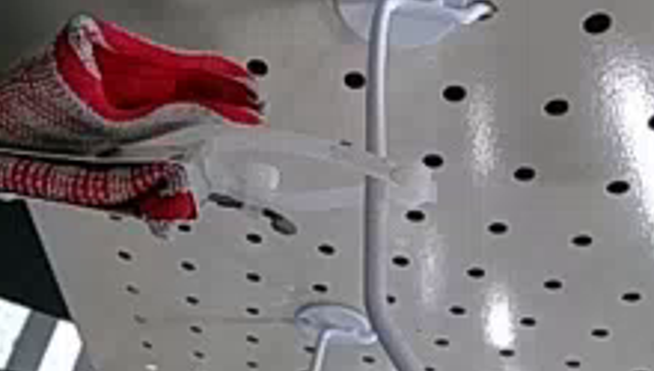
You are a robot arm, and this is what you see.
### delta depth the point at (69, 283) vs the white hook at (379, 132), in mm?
Approximately 168 mm

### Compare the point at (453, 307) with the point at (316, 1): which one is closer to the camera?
The point at (316, 1)

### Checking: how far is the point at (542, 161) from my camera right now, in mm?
Approximately 207 mm

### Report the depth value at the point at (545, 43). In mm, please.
Approximately 174 mm

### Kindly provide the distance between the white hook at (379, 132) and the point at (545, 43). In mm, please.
Approximately 66 mm

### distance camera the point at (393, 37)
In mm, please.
Approximately 173 mm

